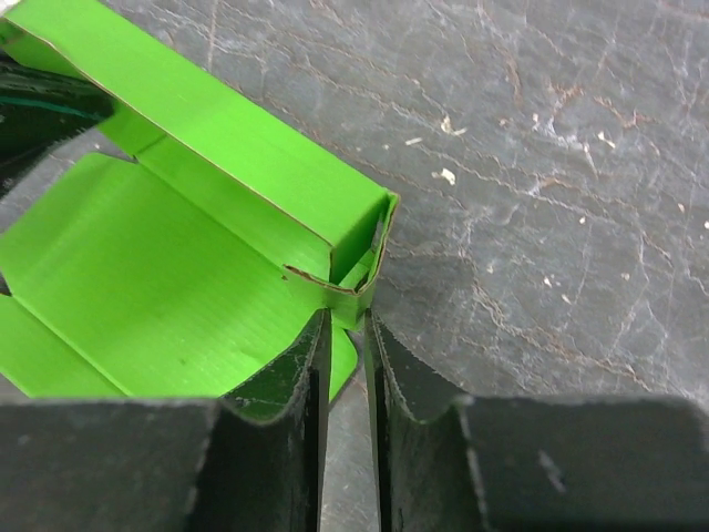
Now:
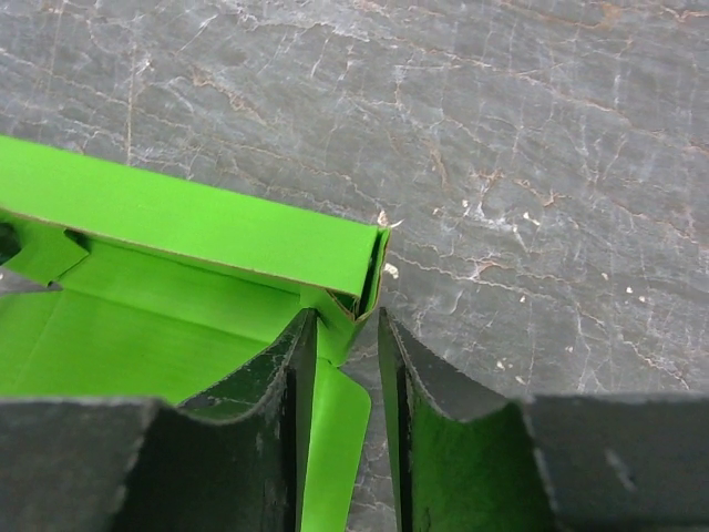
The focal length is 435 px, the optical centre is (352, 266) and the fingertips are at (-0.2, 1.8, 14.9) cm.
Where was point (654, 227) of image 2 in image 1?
out of view
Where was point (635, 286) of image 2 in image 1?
out of view
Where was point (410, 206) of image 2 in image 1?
[476, 115]
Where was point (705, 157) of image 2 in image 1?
out of view
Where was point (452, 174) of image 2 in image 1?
[526, 86]
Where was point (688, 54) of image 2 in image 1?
out of view
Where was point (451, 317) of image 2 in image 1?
[503, 228]
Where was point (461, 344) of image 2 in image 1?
[510, 255]
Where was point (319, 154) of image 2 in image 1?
[391, 56]
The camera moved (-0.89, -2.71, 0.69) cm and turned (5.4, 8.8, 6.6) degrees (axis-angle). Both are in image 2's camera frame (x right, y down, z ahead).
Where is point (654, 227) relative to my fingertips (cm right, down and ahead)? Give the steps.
Match in image 1: out of view, so can't triangulate
Estimated depth ~ 21.8 cm
Right of the camera ~ 15.3 cm
Down from the camera ~ -2.0 cm
Offset = (right, down, depth) - fingertips = (15.3, -2.0, 21.8) - (-0.2, 1.8, 14.9) = (15.5, -3.8, 6.9) cm
Between the fingers? no
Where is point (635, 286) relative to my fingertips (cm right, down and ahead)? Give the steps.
Match in image 1: out of view, so can't triangulate
Estimated depth ~ 20.8 cm
Right of the camera ~ 13.7 cm
Down from the camera ~ 1.0 cm
Offset = (right, down, depth) - fingertips = (13.7, 1.0, 20.8) - (-0.2, 1.8, 14.9) = (13.9, -0.8, 5.9) cm
Between the fingers? no
